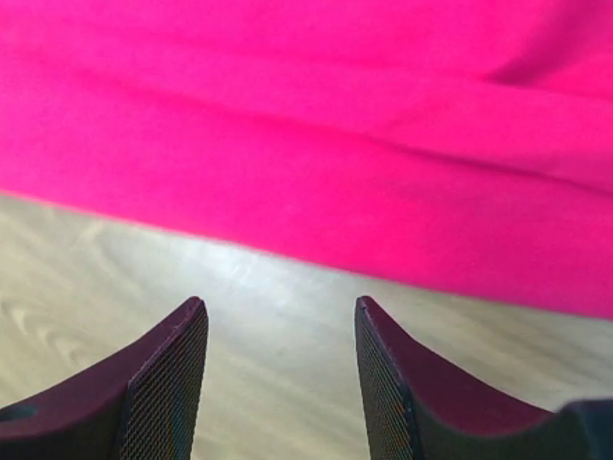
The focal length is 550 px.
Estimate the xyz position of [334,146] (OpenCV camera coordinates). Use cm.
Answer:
(1.1, -3.4, 22.6)

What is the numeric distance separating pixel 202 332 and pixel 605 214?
5.54 inches

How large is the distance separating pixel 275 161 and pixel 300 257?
4.3 cm

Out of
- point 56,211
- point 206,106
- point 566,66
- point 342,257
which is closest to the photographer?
point 566,66

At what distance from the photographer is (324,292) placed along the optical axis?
9.26 inches

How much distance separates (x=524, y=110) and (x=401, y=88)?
0.149 ft

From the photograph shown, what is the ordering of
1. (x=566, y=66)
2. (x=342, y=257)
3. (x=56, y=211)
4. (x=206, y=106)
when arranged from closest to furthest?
(x=566, y=66), (x=342, y=257), (x=206, y=106), (x=56, y=211)

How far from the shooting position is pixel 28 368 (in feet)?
1.026

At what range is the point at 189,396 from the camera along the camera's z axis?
124 mm

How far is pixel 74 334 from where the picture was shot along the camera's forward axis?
29.6 centimetres

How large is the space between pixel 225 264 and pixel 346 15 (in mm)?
121

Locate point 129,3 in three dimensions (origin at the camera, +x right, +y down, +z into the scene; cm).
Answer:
(-8.7, -11.2, 26.8)

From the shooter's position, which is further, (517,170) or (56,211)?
(56,211)

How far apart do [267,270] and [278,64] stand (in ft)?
0.293

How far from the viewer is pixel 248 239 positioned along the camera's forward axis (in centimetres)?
24.6

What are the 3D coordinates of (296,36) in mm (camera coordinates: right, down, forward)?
(-4, -82, 232)

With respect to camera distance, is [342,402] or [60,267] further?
[60,267]

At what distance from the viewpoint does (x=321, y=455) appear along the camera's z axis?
0.786 feet

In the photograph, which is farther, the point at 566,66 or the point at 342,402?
the point at 342,402

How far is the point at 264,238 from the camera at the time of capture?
0.242m

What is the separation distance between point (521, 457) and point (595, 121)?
0.560 ft

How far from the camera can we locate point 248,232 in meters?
0.245

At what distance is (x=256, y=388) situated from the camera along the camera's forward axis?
0.824 feet
